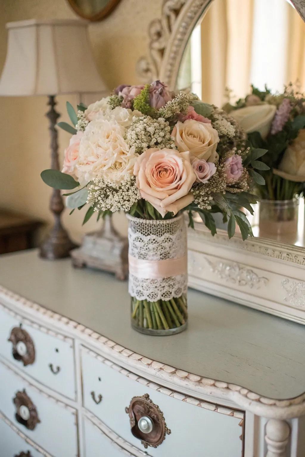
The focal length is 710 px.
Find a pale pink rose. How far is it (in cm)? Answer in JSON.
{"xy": [164, 179], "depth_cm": 92.5}
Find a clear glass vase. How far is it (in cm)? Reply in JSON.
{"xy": [158, 275], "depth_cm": 104.2}
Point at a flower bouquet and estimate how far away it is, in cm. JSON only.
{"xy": [158, 185], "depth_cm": 92.5}
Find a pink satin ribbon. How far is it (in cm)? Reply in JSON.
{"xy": [157, 267], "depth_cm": 104.1}
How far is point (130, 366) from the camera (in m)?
1.028
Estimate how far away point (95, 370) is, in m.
1.091
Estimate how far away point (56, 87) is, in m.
1.342
